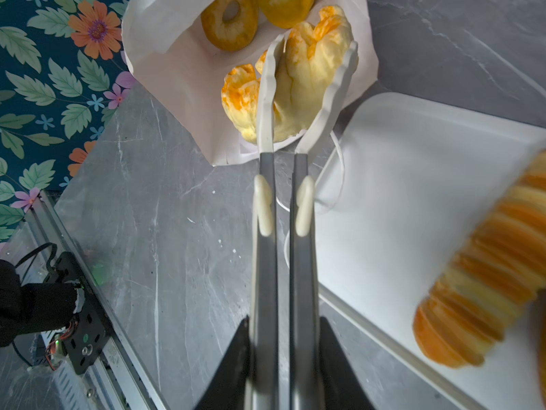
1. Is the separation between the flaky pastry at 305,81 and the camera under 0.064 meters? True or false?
False
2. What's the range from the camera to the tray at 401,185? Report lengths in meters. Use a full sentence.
The estimated depth of the tray at 401,185 from the camera is 0.23 meters.
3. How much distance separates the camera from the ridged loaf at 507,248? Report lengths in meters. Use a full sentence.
The distance between the lens and the ridged loaf at 507,248 is 0.16 meters.
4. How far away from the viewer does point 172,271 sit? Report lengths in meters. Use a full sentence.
The depth at point 172,271 is 0.34 meters.
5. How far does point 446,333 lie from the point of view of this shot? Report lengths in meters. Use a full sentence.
Point 446,333 is at a depth of 0.17 meters.
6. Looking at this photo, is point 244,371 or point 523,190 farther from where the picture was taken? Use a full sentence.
Of point 244,371 and point 523,190, the more distant from the viewpoint is point 523,190.
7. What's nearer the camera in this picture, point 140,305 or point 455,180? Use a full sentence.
The nearer to the camera, of point 140,305 and point 455,180, is point 455,180.
